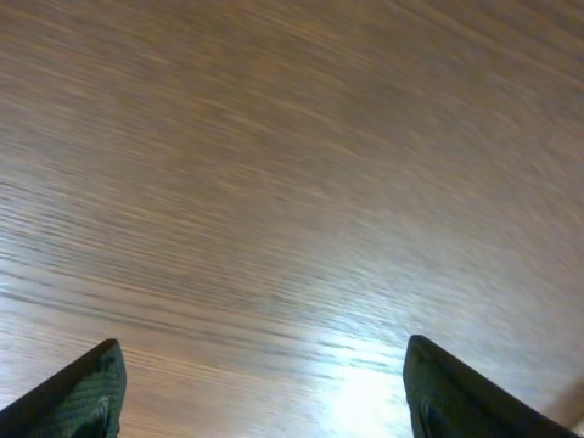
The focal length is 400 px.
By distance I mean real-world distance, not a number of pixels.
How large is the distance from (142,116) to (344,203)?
0.288ft

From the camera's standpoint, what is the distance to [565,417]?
241mm

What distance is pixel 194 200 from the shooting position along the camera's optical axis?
16.0cm

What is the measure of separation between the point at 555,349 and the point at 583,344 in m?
0.01

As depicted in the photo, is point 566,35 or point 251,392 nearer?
point 566,35

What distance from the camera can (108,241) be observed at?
163 mm

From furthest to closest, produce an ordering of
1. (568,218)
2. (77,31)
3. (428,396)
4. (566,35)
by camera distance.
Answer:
(568,218) → (566,35) → (77,31) → (428,396)

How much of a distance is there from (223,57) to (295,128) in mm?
37

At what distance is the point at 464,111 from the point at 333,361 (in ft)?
0.43

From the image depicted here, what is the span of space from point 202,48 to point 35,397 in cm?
11.9

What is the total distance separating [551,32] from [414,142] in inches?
2.45

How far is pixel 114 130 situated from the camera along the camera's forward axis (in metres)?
0.15

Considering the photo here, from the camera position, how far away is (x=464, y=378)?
73 mm

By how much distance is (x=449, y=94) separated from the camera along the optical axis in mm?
156

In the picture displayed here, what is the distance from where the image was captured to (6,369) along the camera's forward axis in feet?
0.60

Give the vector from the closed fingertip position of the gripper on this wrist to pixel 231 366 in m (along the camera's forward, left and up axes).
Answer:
(0.102, 0.024, -0.041)

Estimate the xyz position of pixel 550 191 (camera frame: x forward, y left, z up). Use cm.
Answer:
(17.8, -11.3, 1.2)

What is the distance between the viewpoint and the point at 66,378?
7.0 centimetres

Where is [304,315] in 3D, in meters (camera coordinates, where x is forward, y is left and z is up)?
(0.190, -0.006, -0.046)

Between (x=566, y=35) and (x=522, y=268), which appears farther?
(x=522, y=268)

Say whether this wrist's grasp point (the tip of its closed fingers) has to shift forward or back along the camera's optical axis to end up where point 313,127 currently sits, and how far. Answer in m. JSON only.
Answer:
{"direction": "forward", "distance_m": 0.060}

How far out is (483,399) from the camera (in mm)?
66

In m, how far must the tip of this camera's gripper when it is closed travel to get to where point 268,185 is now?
0.08

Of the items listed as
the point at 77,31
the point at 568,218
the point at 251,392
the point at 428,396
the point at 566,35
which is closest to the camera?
the point at 428,396

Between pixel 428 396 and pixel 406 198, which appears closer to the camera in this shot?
pixel 428 396

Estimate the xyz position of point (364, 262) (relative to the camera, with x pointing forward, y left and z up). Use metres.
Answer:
(0.182, -0.032, -0.020)

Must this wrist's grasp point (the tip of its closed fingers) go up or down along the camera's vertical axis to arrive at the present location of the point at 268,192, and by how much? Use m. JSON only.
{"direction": "up", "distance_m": 0.045}
